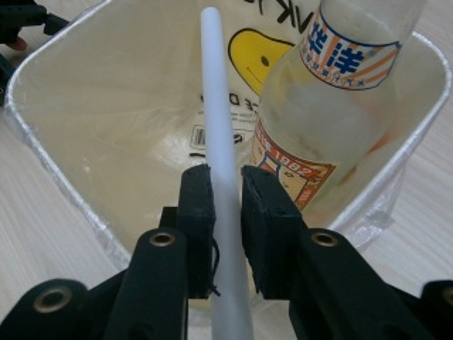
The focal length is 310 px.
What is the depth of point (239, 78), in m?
0.258
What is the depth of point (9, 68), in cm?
27.3
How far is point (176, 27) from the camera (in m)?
0.205
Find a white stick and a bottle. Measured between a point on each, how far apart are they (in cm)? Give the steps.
White stick: at (231, 315), depth: about 8.5 cm
Bottle: at (326, 118), depth: about 12.7 cm
Difference across the image: about 7.5 cm
Depth difference = 12.7 - 8.5 = 4.2 cm
Straight-line distance = sqrt(difference across the image^2 + depth difference^2) = sqrt(7.5^2 + 4.2^2) = 8.6 cm
